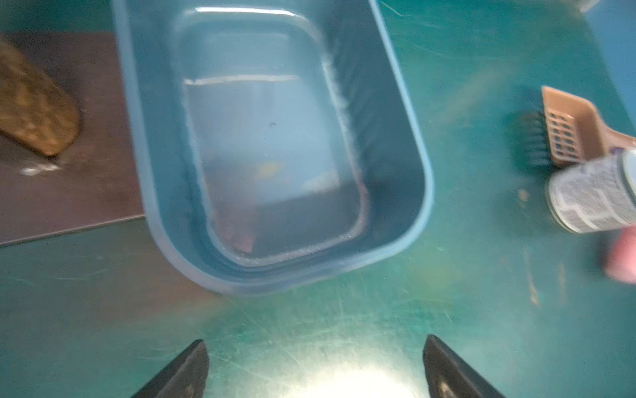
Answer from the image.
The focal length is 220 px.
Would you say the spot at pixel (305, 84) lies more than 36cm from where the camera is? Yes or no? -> No.
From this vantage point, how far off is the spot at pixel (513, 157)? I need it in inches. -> 10.3in.
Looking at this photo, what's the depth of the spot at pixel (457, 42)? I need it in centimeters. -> 27.6cm.
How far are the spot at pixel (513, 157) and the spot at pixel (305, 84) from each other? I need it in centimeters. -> 25.4cm.
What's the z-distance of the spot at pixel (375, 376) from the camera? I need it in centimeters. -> 17.4cm.
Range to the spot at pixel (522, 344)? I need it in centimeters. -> 21.4cm.
